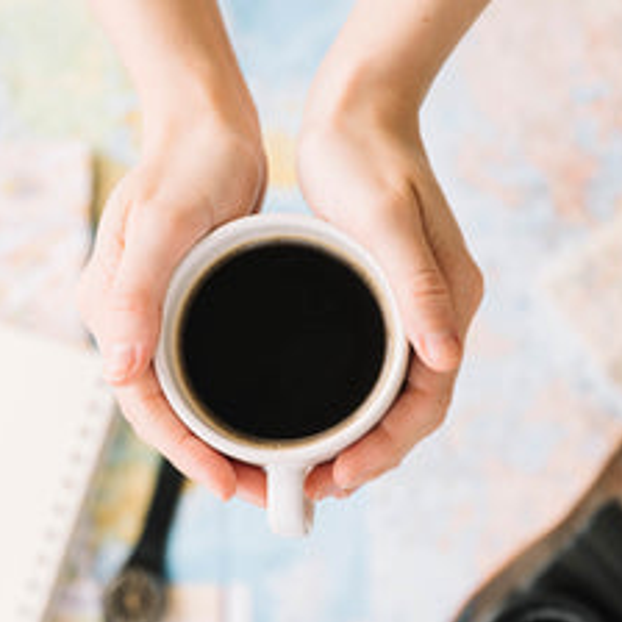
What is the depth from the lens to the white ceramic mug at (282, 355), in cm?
39.1
